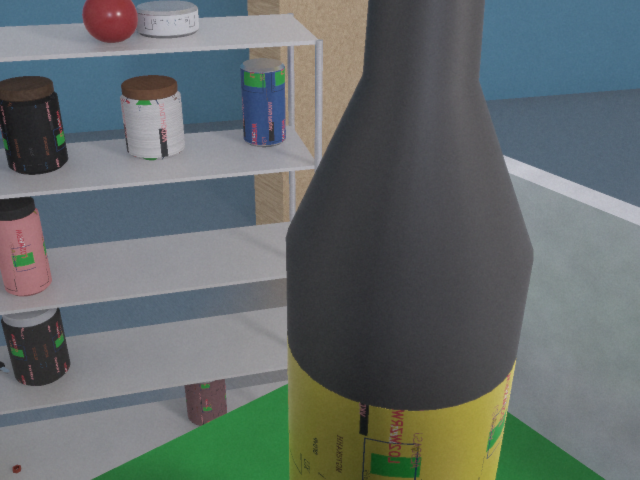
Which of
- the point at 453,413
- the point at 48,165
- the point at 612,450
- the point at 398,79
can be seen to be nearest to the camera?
the point at 398,79

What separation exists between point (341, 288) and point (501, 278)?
44 mm

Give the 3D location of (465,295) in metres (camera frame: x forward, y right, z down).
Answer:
(0.191, 0.039, 0.015)

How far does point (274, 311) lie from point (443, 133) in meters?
1.173

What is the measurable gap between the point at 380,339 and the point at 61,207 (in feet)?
8.276

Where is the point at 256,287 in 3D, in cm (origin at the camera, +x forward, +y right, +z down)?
(208.8, -18.5, 13.8)

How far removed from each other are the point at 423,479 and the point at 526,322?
0.880 ft

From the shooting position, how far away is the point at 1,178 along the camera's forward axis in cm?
98.9

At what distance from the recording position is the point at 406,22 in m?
0.178

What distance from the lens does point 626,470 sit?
437 millimetres

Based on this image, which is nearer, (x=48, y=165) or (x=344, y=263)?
(x=344, y=263)

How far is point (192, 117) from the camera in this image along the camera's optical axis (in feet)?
10.820

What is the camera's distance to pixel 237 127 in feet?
10.728

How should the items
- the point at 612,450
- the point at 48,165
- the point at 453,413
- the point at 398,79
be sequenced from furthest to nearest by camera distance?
the point at 48,165 → the point at 612,450 → the point at 453,413 → the point at 398,79

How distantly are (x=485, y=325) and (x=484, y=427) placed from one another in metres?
0.041

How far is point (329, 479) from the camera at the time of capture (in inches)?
9.12

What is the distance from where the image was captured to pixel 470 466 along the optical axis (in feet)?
0.742

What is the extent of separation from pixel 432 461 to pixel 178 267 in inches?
37.41

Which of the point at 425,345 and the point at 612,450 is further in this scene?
the point at 612,450

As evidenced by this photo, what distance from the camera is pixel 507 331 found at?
0.207 meters

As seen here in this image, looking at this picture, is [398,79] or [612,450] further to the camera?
[612,450]

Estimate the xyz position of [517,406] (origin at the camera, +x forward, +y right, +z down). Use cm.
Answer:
(49.7, 13.7, 11.6)

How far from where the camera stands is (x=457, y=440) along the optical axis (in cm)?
21.6
